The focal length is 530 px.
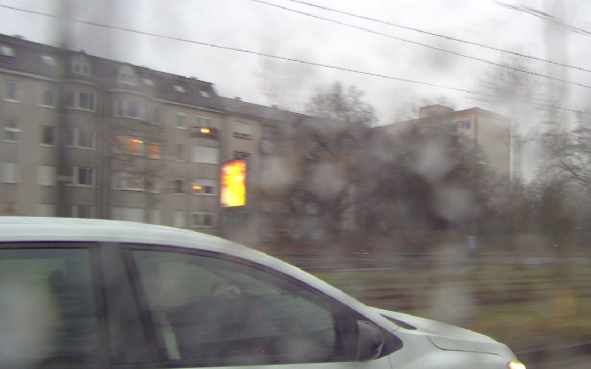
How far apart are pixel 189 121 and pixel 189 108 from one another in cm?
118

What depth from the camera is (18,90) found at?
42.1 m

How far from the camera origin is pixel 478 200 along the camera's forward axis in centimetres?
4009

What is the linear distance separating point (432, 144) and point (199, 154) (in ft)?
75.2

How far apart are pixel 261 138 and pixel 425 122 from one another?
2331 cm

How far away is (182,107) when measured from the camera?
49955 mm

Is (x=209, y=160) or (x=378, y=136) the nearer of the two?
(x=378, y=136)

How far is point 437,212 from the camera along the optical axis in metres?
44.2

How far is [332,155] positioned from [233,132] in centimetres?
1963

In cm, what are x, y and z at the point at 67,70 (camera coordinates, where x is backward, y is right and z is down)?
(-474, -191, -91)

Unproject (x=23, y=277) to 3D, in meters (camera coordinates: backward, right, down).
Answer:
(-1.81, -0.89, 0.30)

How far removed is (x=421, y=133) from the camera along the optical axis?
3501 centimetres

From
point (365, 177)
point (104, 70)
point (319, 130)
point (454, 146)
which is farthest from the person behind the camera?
point (365, 177)

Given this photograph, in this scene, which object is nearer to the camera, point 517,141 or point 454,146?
point 517,141

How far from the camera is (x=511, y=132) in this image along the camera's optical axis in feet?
67.4

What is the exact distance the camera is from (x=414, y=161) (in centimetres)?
3985

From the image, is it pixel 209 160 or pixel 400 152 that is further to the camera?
pixel 209 160

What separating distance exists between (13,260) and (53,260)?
0.12 metres

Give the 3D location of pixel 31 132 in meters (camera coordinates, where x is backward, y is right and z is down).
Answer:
(-42.30, -19.80, -3.65)

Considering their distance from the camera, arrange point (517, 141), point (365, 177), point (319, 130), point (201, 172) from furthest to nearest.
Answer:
point (201, 172)
point (365, 177)
point (319, 130)
point (517, 141)

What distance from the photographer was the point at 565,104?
25.4 ft

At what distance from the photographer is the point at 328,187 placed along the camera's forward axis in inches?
1384

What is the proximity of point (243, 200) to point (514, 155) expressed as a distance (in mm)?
15277
